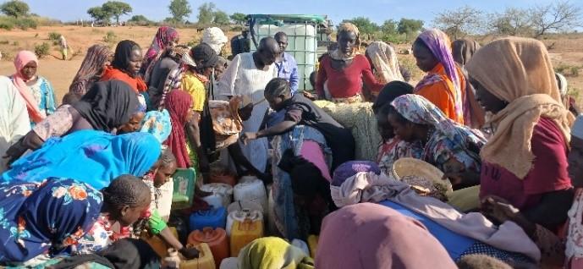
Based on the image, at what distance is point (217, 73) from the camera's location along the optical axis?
262 inches

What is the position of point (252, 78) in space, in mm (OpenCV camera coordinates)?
(-455, -657, 5508)

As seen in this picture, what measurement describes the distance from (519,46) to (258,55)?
354 cm

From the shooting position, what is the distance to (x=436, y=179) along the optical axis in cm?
267

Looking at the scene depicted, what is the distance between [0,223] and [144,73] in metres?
4.80

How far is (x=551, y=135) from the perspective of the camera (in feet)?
6.76

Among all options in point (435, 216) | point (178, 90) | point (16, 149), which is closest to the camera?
point (435, 216)

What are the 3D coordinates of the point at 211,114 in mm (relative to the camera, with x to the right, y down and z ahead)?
(-862, -213, 5059)

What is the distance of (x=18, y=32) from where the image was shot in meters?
37.2

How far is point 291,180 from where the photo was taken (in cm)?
373

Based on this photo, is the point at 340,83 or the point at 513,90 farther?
the point at 340,83

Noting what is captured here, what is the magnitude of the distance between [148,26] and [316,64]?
4633 cm

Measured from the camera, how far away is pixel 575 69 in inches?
818

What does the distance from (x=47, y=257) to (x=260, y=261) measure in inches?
47.4

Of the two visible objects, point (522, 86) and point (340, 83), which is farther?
point (340, 83)

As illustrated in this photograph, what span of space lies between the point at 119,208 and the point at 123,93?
1.23 meters

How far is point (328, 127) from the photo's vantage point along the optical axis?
4023mm

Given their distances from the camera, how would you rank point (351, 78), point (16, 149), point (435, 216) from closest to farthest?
1. point (435, 216)
2. point (16, 149)
3. point (351, 78)

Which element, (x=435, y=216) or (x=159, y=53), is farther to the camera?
(x=159, y=53)

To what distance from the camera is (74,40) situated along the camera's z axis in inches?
1297

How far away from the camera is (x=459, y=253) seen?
1.86m

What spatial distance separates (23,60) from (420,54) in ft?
13.9

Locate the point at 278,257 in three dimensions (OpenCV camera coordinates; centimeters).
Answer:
(-7, 71, 270)
